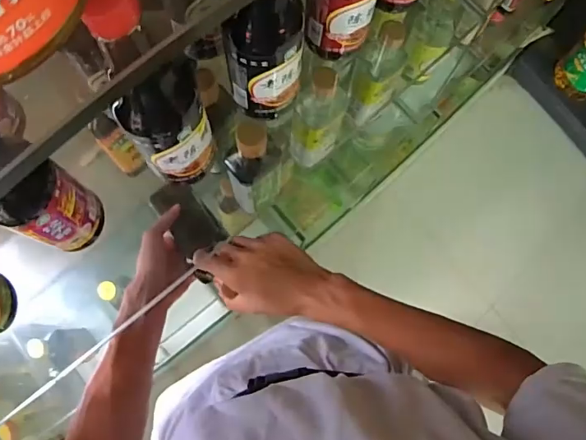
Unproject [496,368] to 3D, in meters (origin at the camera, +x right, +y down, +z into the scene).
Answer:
(0.197, 0.142, 0.443)

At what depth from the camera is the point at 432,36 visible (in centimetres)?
67.6

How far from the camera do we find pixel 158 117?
1.061 ft

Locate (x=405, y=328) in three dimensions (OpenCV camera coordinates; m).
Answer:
(0.109, 0.104, 0.467)

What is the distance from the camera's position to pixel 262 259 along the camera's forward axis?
497 mm

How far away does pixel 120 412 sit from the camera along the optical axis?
45.1cm

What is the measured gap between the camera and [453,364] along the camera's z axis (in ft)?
1.482

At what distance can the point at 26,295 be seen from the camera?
952 mm

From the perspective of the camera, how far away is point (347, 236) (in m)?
1.553

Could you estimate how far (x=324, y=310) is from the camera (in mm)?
493

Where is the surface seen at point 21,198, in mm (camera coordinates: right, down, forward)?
(-176, -12, 296)

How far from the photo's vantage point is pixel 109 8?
0.217m
